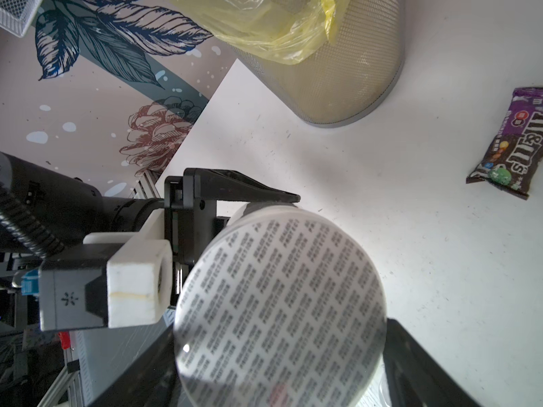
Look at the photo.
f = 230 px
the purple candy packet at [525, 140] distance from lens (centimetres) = 23.8
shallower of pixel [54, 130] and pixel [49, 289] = pixel [49, 289]
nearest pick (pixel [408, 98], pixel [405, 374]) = pixel [405, 374]
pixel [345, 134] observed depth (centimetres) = 38.7
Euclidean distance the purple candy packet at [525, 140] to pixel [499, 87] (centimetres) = 8.7
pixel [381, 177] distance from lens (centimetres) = 34.0
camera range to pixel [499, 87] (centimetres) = 27.8
